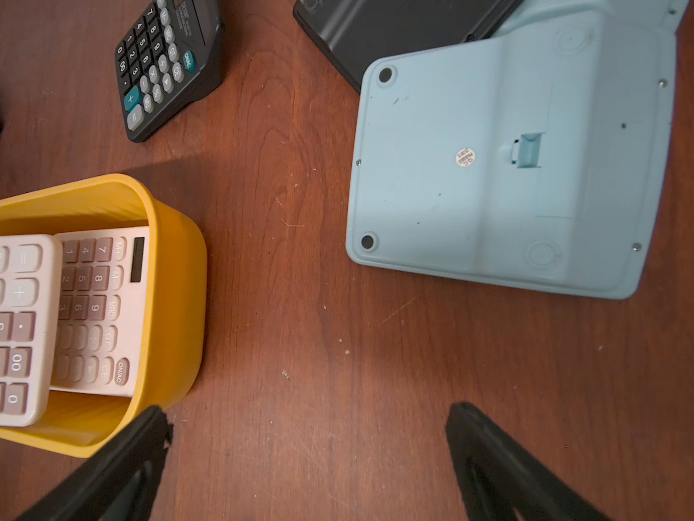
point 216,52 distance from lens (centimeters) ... 22
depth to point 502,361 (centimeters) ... 17
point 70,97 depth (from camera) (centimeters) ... 30
